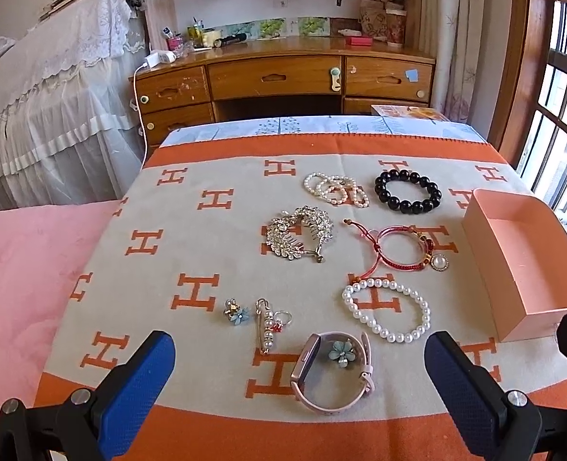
Q: I'd like to know the distance between the spot at (210,4) and the spot at (204,137). In centimeters, please. A rough figure will do. Digits only.
A: 119
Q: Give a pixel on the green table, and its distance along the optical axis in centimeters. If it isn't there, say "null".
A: null
Q: Find the pink watch and give the pixel. If it isn't there, say "null".
A: (337,376)
